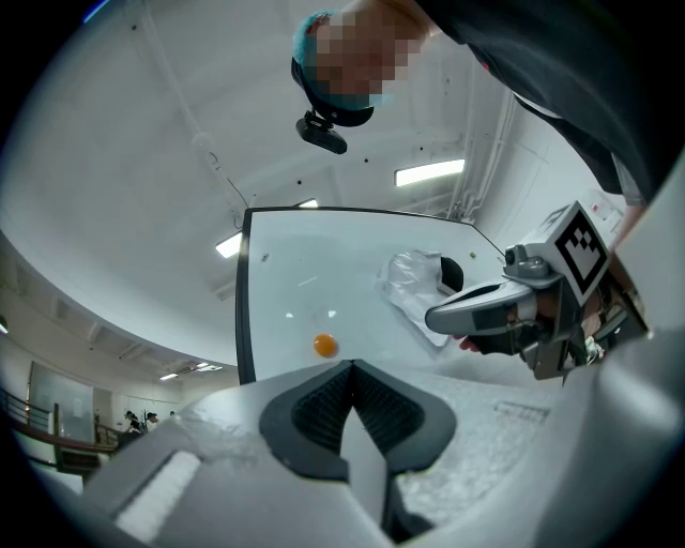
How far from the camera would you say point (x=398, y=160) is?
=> 2.346 m
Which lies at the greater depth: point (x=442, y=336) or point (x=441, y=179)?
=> point (x=441, y=179)
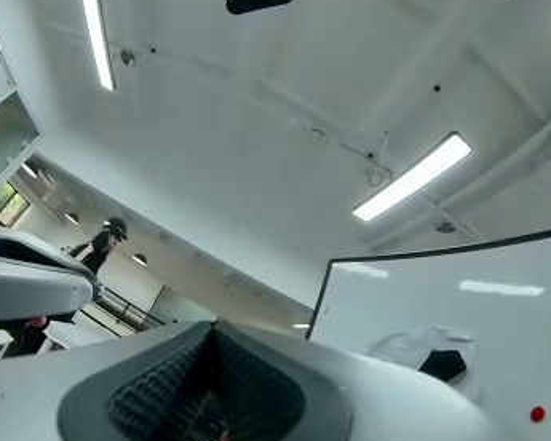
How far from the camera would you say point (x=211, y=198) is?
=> 3.528 m
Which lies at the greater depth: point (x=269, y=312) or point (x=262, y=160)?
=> point (x=269, y=312)
